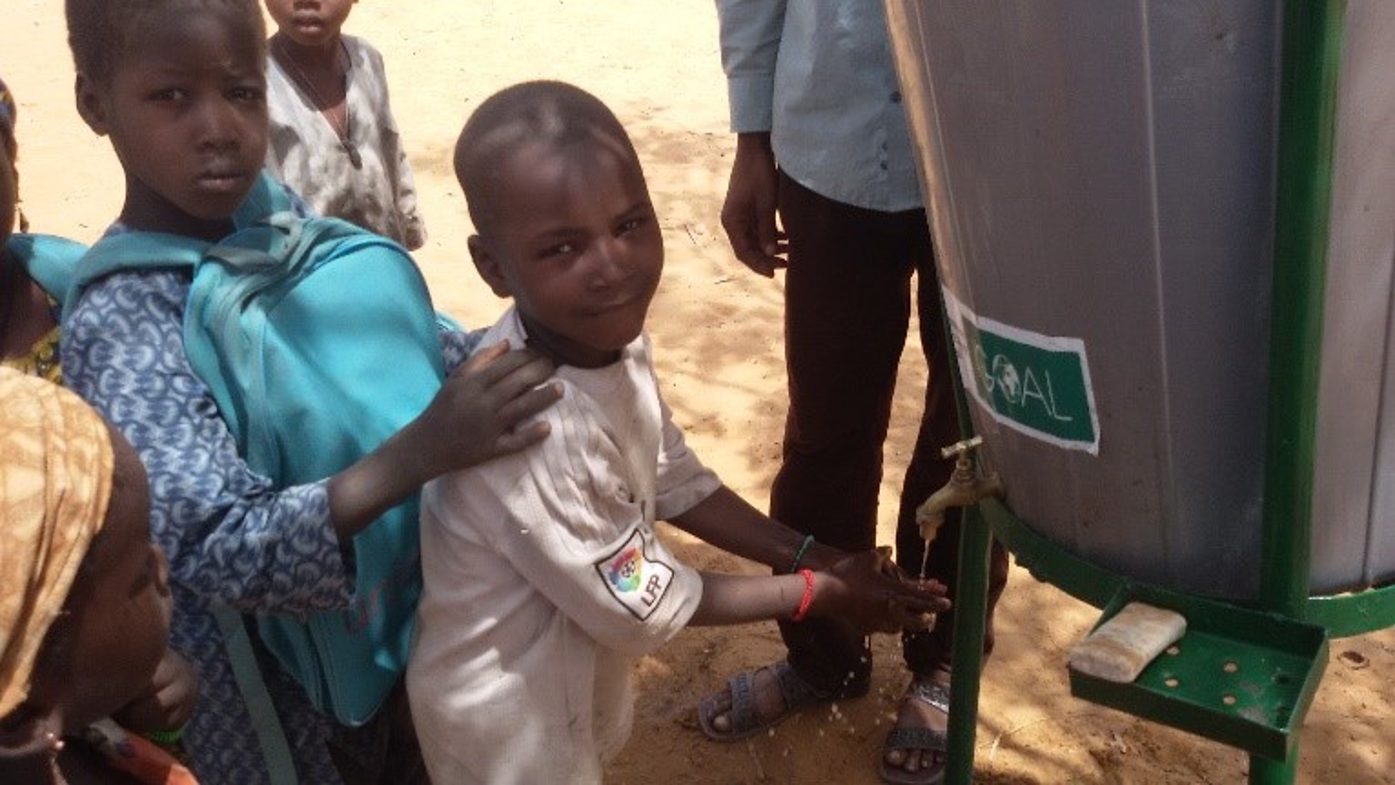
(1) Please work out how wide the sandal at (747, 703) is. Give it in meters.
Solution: 0.10
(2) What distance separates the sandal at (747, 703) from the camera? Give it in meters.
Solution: 3.41
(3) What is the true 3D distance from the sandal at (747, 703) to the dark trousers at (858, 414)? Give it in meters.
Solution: 0.56
